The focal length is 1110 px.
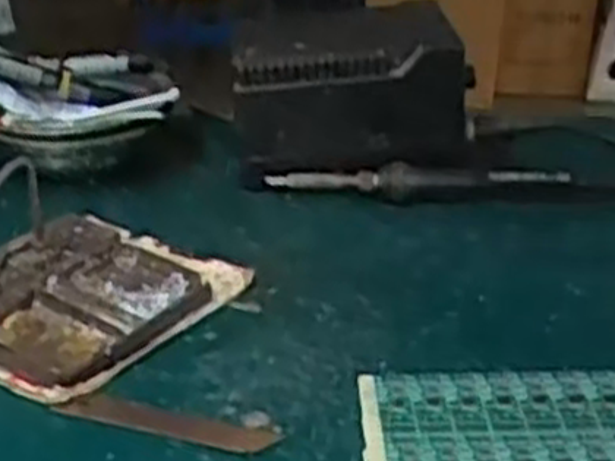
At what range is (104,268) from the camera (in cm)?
57.7

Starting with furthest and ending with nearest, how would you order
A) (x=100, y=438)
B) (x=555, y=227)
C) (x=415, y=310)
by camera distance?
(x=555, y=227) → (x=415, y=310) → (x=100, y=438)

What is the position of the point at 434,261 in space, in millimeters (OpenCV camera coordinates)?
(71, 17, 627)

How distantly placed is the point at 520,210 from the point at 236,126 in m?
0.186

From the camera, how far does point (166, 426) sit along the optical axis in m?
0.472

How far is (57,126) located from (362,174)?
0.640 feet

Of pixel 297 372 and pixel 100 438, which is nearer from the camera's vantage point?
pixel 100 438

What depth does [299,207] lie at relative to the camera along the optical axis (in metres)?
0.700

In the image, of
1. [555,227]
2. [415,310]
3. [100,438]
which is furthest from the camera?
[555,227]

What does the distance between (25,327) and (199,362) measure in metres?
0.086

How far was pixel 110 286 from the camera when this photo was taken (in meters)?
0.565

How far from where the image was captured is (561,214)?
0.671 metres

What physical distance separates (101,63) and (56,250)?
0.780ft

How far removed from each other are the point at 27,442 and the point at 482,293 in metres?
0.255

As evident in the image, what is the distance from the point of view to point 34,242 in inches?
22.29

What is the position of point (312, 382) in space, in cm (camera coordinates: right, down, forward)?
(0.2, 6.9, 50.5)

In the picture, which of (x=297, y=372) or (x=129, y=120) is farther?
(x=129, y=120)

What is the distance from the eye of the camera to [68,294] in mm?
539

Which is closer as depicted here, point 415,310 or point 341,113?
point 415,310

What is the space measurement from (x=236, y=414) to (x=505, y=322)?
0.167m

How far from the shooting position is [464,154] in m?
0.710

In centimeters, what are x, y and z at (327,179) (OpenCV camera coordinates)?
(1.2, -3.2, 70.3)

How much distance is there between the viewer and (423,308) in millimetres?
581
